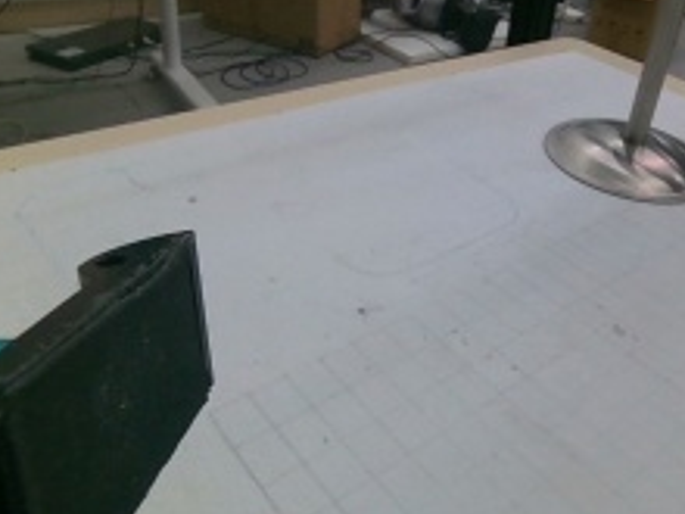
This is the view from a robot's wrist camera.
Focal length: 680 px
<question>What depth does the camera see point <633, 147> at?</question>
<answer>54.6 cm</answer>
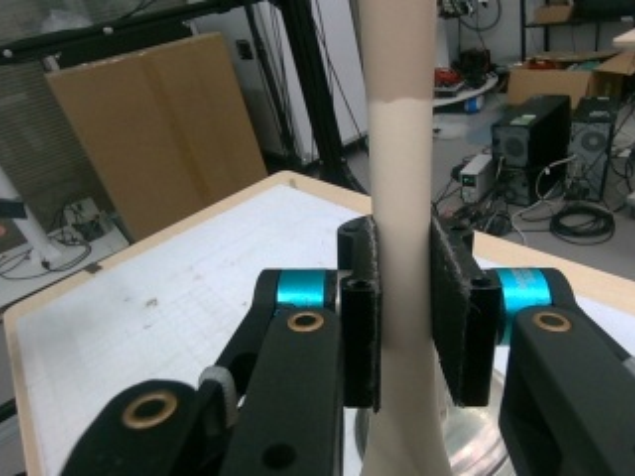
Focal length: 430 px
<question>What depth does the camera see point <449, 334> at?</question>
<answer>8.4 cm</answer>
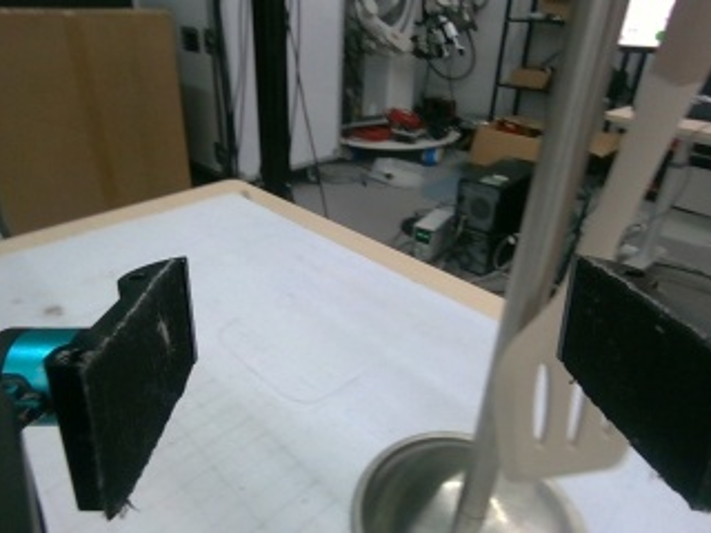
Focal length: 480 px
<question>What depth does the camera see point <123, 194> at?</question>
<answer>196.3 cm</answer>
